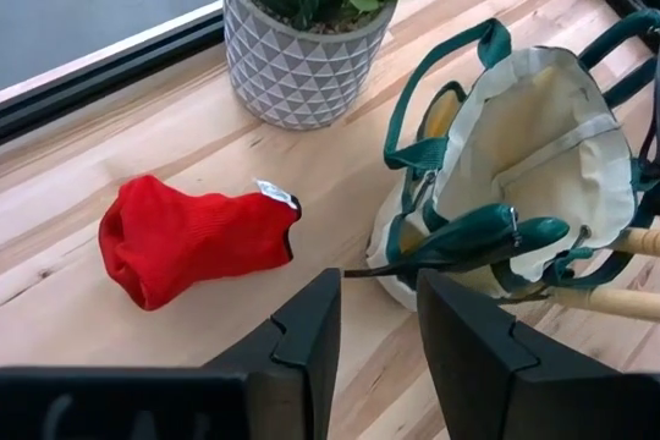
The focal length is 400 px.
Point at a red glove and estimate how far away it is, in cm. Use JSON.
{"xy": [177, 238], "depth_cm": 26.5}
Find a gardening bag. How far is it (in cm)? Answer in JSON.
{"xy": [526, 187], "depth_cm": 35.1}
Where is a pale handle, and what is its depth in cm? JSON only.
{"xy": [648, 242], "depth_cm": 24.5}
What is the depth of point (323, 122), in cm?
37.5
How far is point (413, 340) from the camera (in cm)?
34.9
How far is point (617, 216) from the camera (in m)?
0.265
